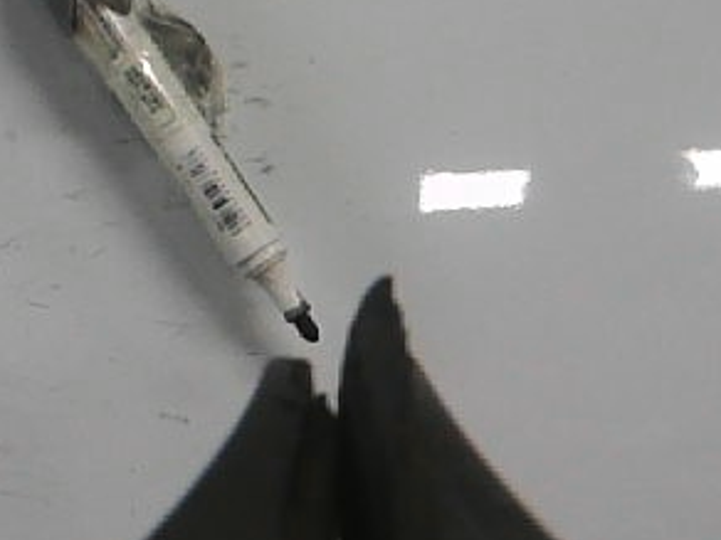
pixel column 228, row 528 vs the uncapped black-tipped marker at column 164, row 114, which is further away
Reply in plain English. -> The uncapped black-tipped marker at column 164, row 114 is farther.
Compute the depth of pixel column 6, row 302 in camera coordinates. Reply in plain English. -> Maybe 31.4 cm.
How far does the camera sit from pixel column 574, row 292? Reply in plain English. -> Estimated at 32.2 cm.
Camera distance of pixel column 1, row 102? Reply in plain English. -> Pixel column 1, row 102 sits about 32.2 cm away.
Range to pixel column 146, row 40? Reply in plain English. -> 30.6 cm, roughly.
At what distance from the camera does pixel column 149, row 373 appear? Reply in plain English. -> 31.2 cm or so.
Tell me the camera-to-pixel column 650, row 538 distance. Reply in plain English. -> The depth is 31.7 cm.
